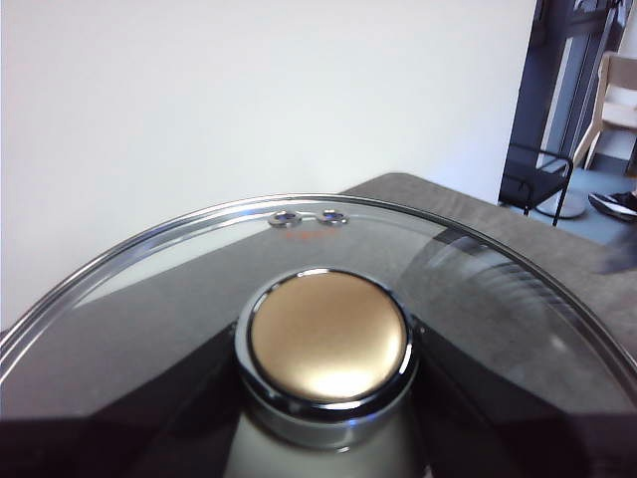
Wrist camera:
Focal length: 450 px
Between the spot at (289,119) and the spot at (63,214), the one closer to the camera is the spot at (63,214).
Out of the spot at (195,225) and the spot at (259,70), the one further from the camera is the spot at (259,70).
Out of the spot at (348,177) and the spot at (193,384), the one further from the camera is the spot at (348,177).
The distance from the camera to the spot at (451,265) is 18.2 cm.
